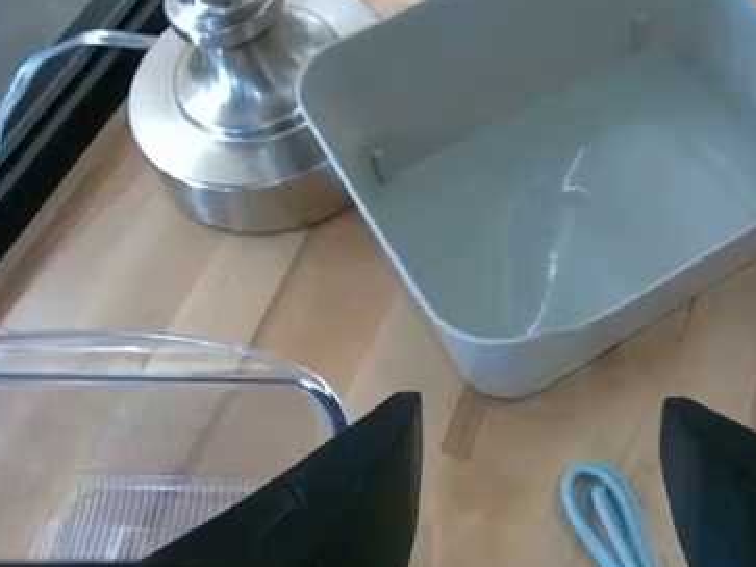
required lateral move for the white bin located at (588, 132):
right
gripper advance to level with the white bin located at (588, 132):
23.3 centimetres
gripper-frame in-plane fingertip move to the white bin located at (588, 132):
right 4.0 centimetres, up 2.4 centimetres
